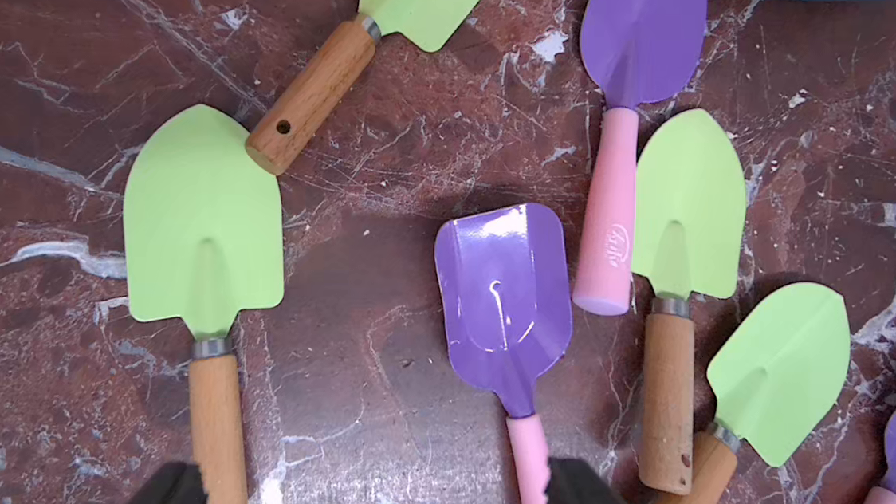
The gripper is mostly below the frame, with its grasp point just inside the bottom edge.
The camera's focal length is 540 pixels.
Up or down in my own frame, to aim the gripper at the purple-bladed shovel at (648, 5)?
To aim directly at the purple-bladed shovel at (648, 5), the end effector must shift, in its own frame, up.
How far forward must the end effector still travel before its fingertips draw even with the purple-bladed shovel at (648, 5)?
About 24.9 cm along the axis.
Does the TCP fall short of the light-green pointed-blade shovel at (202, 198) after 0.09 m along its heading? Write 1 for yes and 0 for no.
1
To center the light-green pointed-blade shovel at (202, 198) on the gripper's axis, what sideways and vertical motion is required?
It's 8.3 cm to the left and 3.7 cm down in the gripper's frame.
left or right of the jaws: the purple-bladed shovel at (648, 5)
Right, no doubt.
